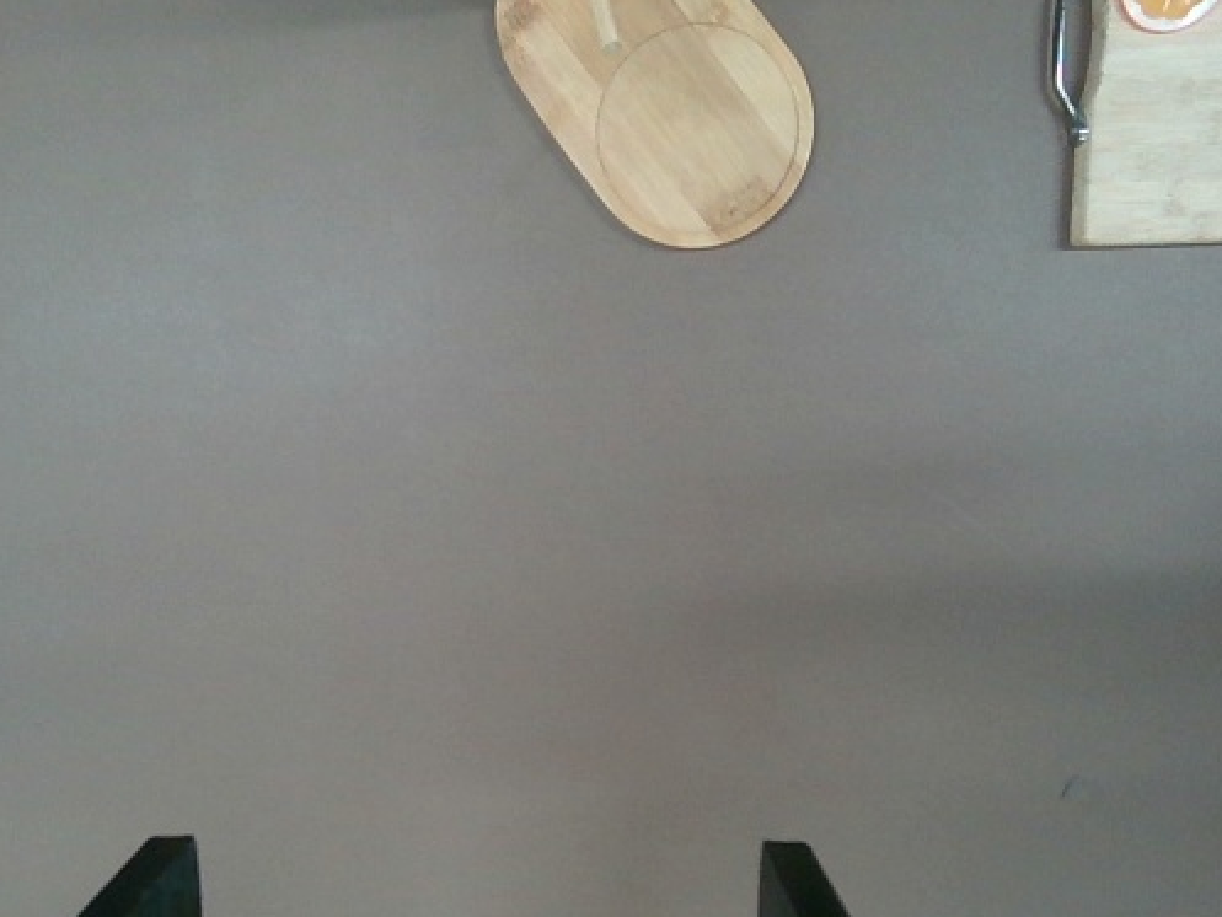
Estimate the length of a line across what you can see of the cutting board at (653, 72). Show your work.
Physical span ≈ 13.8 cm
Edge pixels: (559, 143), (750, 0)
Apparent span = √((750 − 559)² + (143 − 0)²) = 239 px
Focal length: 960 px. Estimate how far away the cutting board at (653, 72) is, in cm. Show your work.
Distance = focal length × physical span ÷ apparent span = 960 × 13.8 ÷ 239 = 55.4 cm
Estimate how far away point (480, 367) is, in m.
0.608
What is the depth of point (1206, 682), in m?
0.623
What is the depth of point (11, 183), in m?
0.601
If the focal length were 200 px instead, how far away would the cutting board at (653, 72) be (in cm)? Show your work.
Distance = focal length × physical span ÷ apparent span = 200 × 13.8 ÷ 239 = 11.5 cm
